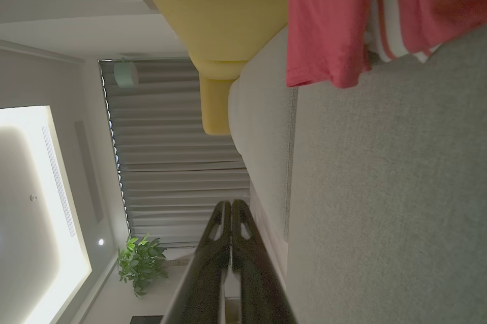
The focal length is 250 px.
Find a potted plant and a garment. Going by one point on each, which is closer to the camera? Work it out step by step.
Potted plant: pixel (139, 262), depth: about 334.4 cm
Garment: pixel (335, 31), depth: about 14.2 cm
Comparison: 14.2 < 334.4
Closer: garment
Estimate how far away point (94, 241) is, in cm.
360.6
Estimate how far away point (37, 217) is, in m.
2.422
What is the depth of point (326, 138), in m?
0.252
